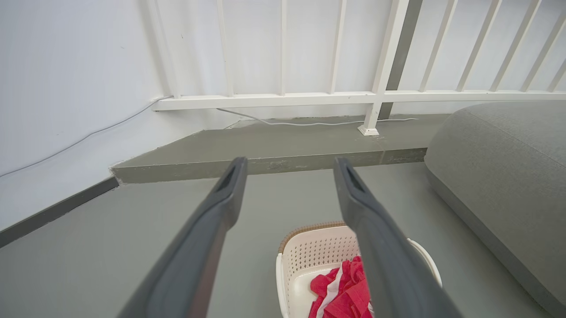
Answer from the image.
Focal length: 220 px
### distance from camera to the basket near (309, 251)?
50.4cm

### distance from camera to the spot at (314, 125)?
102.0cm

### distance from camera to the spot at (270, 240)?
60.3cm

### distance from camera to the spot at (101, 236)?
60.4cm

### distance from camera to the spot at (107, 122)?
66.9cm

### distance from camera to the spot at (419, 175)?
83.4cm

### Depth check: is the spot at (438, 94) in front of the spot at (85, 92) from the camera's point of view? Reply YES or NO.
NO

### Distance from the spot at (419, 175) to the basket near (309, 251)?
59.3cm

